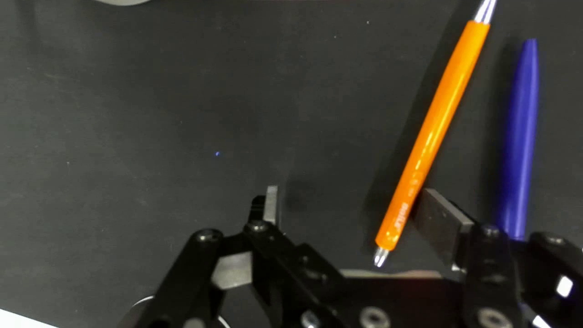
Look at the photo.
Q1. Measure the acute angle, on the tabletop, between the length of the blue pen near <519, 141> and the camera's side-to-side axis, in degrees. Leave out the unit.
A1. 86

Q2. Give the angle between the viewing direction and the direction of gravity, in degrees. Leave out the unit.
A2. 19

